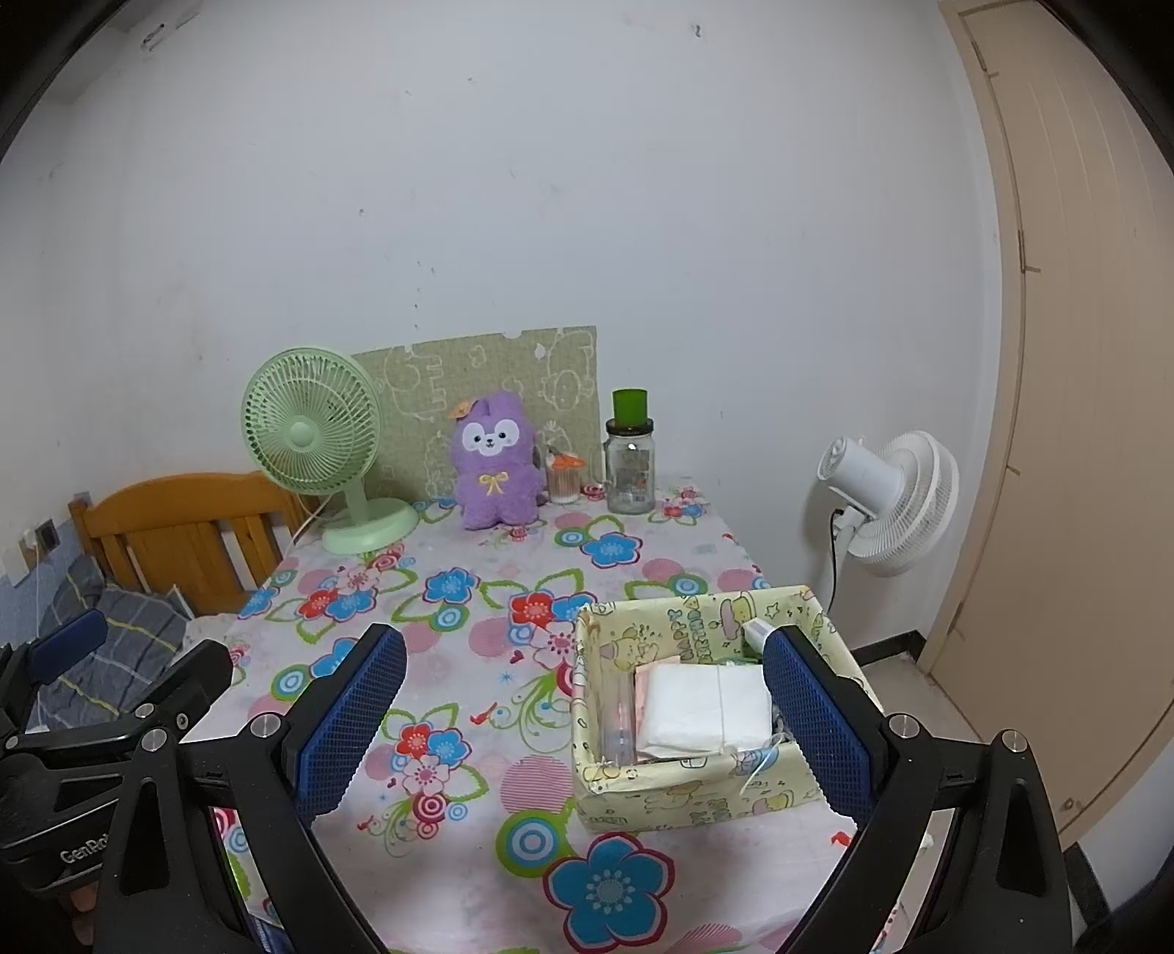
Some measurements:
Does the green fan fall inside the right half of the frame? no
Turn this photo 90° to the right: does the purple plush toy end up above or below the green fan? below
